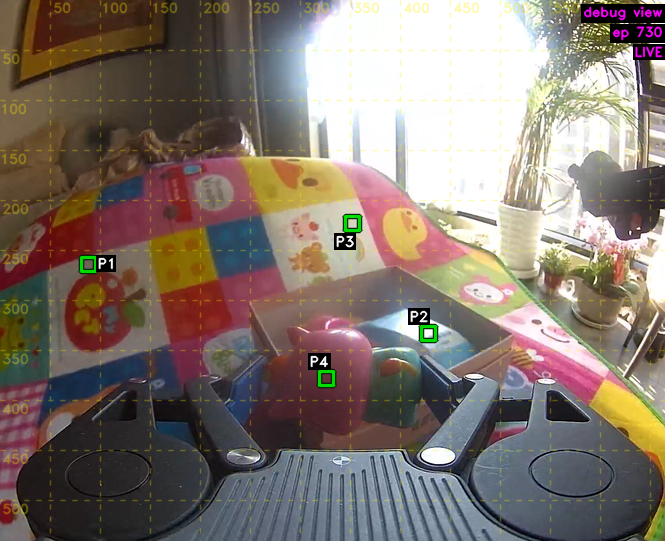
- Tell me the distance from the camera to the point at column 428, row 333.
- 0.295m
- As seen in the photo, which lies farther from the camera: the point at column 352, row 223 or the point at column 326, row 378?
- The point at column 352, row 223
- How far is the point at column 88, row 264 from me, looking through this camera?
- 0.430m
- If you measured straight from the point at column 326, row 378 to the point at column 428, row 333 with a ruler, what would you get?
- 0.198m
